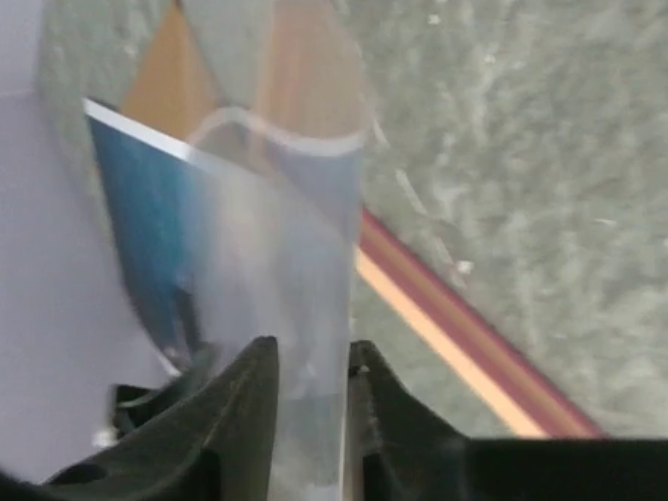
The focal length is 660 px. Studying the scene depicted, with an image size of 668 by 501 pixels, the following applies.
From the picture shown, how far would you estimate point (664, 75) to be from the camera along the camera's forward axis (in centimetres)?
23.4

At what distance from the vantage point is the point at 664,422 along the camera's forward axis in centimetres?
27.8

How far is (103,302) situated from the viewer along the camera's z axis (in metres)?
0.785

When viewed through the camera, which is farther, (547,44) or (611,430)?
(611,430)

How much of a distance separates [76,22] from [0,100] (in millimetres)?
247

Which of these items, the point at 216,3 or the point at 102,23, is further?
the point at 102,23

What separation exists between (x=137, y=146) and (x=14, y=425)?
335 mm

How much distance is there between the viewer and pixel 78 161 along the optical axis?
774mm

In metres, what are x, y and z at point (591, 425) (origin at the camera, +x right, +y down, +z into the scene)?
(0.122, 0.083, 0.308)

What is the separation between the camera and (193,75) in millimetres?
492

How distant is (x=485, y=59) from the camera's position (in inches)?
11.47

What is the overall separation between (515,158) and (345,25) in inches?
4.89

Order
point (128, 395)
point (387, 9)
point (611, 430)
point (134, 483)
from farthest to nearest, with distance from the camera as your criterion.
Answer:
point (128, 395)
point (387, 9)
point (611, 430)
point (134, 483)

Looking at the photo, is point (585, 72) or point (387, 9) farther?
point (387, 9)

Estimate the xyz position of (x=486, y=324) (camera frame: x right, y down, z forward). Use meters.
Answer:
(0.080, 0.039, 0.342)

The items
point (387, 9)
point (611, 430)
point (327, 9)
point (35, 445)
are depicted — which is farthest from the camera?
point (35, 445)

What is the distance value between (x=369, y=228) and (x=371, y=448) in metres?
0.310

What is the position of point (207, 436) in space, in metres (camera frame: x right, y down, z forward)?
(-0.017, 0.024, 0.086)

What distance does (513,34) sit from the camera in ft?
0.907

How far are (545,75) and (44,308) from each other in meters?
0.652

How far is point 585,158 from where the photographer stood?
269mm

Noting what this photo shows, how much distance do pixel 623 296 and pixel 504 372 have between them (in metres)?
0.081

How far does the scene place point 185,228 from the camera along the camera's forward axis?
58.5cm
